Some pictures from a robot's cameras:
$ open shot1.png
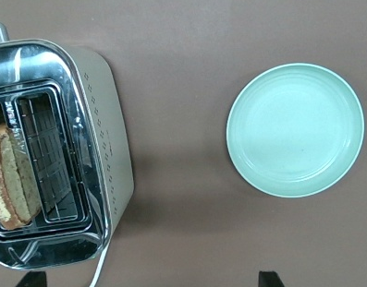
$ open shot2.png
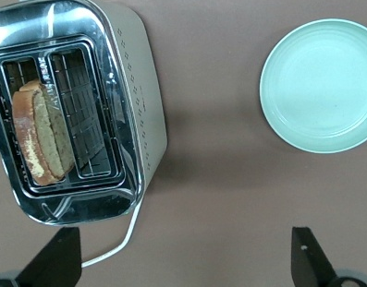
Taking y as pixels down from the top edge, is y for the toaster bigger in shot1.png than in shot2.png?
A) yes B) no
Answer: A
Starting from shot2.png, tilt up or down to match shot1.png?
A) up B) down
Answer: A
